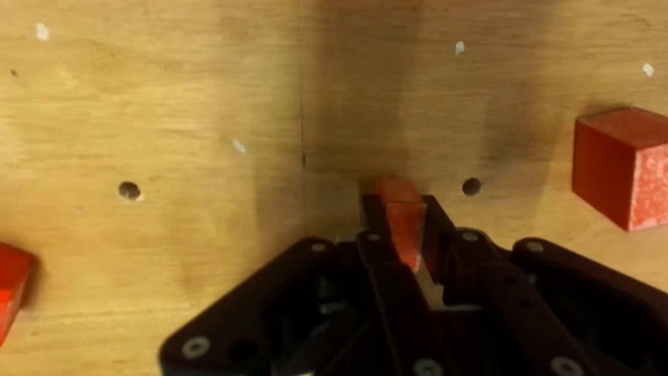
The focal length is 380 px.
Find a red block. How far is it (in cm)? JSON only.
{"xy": [620, 149], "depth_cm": 15.0}
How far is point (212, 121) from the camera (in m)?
0.16
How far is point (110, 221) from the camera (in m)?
0.18
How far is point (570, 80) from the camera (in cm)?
16.4
